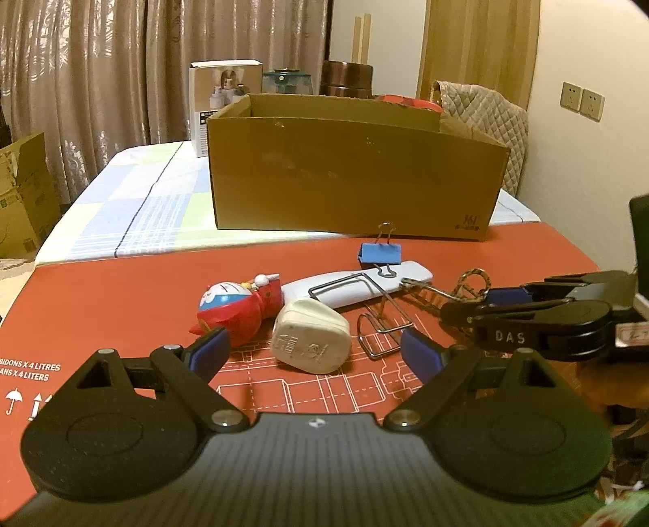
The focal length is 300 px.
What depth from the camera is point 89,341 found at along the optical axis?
194 mm

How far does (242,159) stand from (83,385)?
0.866ft

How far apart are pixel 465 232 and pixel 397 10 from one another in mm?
803

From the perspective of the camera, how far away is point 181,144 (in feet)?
2.027

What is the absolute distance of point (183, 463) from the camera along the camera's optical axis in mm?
43

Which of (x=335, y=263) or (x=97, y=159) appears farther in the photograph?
(x=97, y=159)

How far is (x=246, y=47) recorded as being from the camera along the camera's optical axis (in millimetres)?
1158

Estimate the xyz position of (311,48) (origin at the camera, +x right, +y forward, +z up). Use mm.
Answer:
(-29, 1256, 1049)

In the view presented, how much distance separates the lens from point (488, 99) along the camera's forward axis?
70.6cm

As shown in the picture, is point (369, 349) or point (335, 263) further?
point (335, 263)

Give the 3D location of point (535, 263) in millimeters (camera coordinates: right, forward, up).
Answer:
(294, 331, -8)

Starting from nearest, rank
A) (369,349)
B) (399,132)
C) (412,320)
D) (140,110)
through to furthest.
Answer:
(369,349), (412,320), (399,132), (140,110)

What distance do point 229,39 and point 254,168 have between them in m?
1.294

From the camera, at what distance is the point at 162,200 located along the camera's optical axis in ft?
1.293

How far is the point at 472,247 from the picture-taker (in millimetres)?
352

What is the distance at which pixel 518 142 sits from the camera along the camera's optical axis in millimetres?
795

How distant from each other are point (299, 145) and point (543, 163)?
39.23 inches

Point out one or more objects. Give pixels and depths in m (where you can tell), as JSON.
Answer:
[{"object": "cream plug adapter", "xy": [310, 341], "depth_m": 0.184}, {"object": "wire clip", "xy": [381, 312]}, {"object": "checked cloth", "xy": [134, 203], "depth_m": 0.382}, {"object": "white remote", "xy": [357, 284], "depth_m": 0.251}, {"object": "open cardboard box", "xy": [353, 166], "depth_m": 0.299}, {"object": "red-and-blue Doraemon toy", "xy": [239, 306], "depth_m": 0.191}]
